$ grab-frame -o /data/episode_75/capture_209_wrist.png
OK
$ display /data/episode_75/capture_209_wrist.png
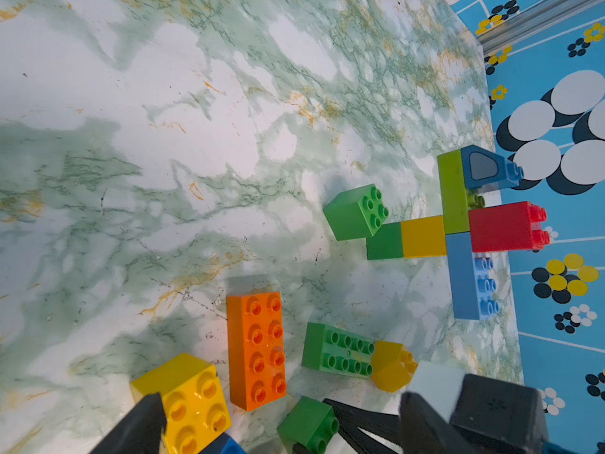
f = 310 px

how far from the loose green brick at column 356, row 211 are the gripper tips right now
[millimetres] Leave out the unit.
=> 188
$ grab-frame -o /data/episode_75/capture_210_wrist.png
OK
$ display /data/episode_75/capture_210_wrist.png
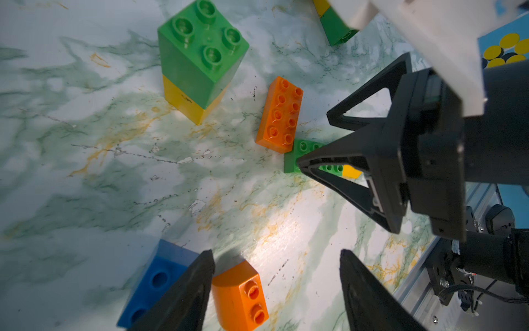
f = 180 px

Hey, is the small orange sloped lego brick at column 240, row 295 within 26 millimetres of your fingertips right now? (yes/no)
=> no
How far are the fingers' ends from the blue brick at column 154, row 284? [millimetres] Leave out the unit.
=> 65
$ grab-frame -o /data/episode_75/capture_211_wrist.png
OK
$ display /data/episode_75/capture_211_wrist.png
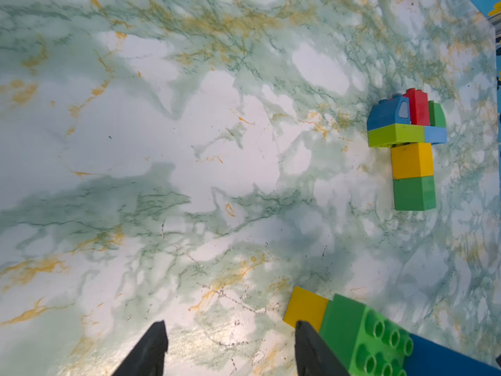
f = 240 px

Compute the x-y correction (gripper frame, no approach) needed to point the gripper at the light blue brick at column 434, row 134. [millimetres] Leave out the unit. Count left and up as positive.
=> (-267, 20)
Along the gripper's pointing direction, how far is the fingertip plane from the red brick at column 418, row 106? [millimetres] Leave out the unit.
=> 239
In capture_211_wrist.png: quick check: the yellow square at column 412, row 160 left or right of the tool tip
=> right
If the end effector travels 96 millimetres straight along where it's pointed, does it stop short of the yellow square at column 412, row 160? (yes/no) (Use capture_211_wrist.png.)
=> yes
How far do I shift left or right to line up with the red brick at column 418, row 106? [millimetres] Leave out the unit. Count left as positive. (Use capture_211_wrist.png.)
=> -230
